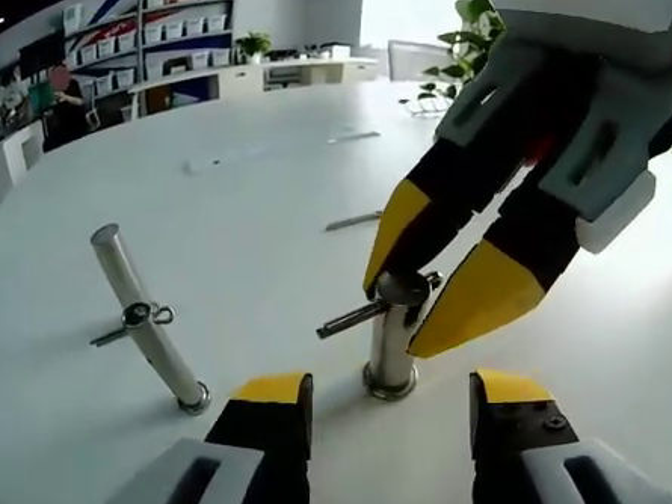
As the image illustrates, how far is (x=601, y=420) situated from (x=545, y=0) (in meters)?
0.193

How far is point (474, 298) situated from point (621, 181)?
0.188ft

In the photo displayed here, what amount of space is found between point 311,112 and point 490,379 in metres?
0.640

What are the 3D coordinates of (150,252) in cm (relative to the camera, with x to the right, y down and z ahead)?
(-15.8, 0.3, 23.8)

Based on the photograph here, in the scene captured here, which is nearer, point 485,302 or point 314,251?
point 485,302

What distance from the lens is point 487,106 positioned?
0.102 m

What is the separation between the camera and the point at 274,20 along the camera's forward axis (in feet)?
13.587

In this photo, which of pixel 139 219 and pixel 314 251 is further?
pixel 139 219

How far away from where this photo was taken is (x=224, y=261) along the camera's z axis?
229 millimetres

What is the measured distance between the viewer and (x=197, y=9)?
3508mm

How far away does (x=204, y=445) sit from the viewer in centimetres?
6.3

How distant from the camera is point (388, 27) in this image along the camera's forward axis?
313.2cm

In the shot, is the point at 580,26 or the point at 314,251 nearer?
the point at 580,26

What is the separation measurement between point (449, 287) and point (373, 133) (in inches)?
17.23

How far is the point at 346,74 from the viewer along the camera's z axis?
2.919m

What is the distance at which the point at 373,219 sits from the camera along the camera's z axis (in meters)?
0.272

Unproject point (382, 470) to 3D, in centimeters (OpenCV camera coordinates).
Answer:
(1.6, 9.3, 11.2)

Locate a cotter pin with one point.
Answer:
(351, 319)
